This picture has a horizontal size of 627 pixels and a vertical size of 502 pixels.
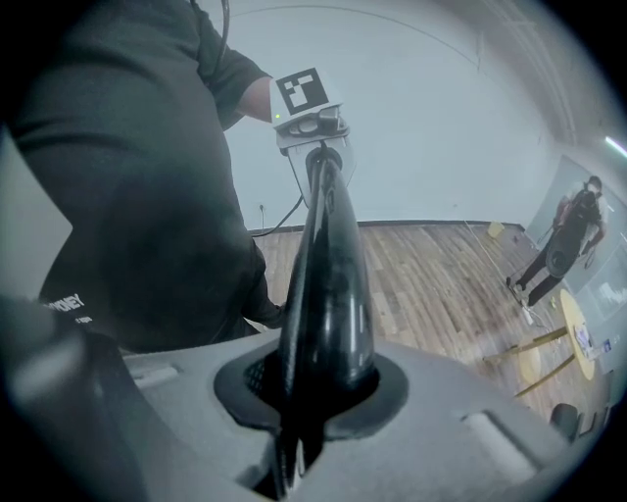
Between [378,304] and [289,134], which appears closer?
[289,134]

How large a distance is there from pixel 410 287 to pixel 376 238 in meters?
0.634

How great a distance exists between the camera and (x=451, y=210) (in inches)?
61.62

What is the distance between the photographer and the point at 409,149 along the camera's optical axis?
1093 mm

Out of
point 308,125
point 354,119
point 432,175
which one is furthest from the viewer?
point 432,175

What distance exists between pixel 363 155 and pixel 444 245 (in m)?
1.363

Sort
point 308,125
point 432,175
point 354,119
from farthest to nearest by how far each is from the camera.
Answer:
1. point 432,175
2. point 354,119
3. point 308,125

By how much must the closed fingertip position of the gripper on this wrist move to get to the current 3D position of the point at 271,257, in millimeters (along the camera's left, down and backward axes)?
(417, 1, -1289)

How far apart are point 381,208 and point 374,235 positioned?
1.040 ft

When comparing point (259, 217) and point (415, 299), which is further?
point (259, 217)

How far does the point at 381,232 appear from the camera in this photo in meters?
1.590

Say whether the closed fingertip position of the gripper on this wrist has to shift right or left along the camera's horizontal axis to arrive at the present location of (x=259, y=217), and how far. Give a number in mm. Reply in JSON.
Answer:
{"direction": "left", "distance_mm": 598}

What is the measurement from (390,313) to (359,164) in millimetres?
1275

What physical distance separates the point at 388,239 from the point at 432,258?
0.506 m

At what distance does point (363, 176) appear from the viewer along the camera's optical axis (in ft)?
4.212

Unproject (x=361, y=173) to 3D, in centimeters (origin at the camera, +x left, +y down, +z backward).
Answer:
(-42.5, -73.7, -125.5)

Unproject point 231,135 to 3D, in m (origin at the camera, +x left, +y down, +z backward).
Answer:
(0.703, -0.973, -0.950)

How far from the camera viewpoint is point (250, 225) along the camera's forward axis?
154.7 cm

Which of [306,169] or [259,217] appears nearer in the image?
[306,169]

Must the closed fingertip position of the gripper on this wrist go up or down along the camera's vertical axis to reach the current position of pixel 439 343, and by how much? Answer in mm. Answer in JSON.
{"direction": "down", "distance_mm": 590}

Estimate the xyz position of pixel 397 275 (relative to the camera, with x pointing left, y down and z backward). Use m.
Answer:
(-0.710, 0.202, -1.183)

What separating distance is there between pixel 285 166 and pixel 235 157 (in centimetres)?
45.7

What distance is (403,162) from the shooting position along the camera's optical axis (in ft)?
3.881

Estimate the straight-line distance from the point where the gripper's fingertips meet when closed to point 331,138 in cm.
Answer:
22.3

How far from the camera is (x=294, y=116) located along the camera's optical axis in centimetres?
14.3

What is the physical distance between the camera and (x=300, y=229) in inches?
64.73

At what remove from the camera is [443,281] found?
1088 mm
